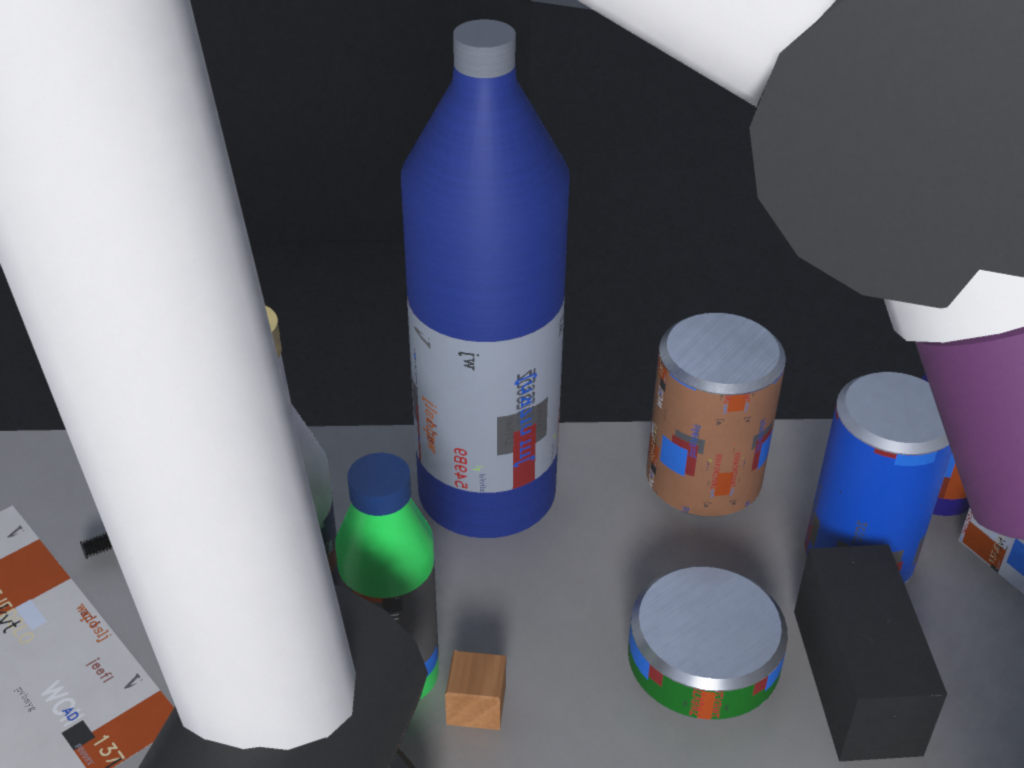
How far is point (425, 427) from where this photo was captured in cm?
76.3

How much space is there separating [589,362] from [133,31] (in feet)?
5.893

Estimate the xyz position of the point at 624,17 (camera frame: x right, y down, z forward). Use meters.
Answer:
(0.029, -0.094, 0.335)

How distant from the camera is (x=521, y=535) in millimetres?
801

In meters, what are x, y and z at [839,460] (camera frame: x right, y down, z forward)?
(0.181, 0.042, 0.720)

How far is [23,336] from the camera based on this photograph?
2.155 meters

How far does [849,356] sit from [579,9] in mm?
1344

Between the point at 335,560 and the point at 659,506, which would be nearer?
the point at 335,560

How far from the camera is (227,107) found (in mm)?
2180

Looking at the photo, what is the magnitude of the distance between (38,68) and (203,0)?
1842 mm

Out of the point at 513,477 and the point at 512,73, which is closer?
the point at 512,73

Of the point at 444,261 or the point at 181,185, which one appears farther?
the point at 444,261

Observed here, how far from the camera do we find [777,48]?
32.9cm

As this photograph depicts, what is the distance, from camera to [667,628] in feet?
2.310

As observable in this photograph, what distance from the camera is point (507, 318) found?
2.262ft

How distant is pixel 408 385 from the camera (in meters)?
2.070

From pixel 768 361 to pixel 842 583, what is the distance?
0.445ft
